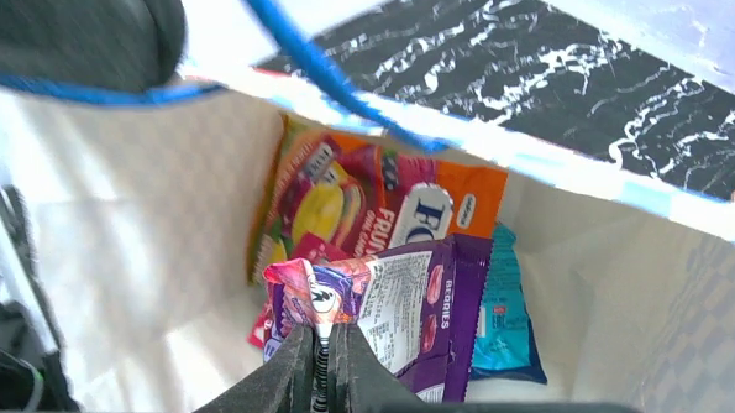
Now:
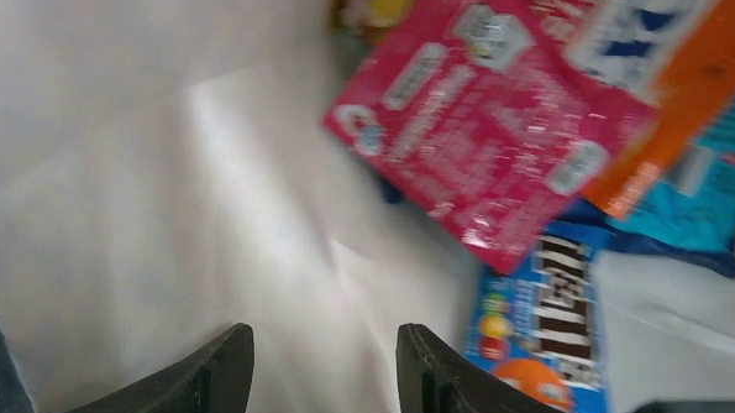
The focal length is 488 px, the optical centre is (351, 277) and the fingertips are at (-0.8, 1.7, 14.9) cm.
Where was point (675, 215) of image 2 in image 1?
[481, 352]
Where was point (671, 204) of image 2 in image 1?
[479, 345]
